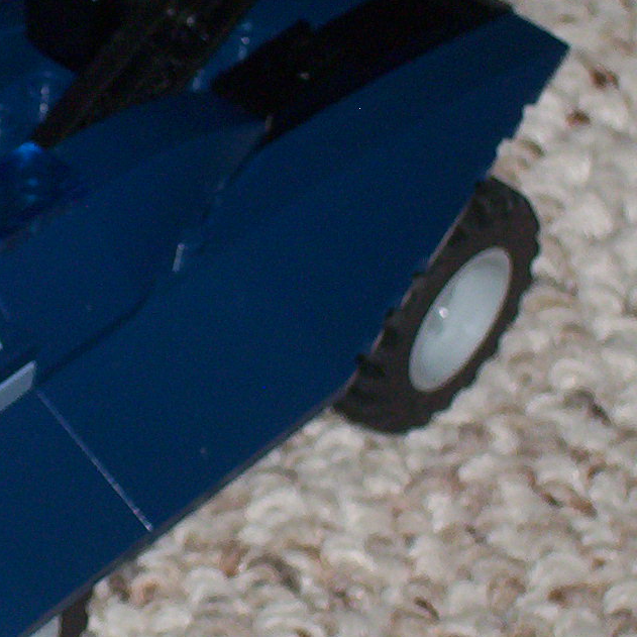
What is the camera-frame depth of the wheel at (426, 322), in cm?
64.7
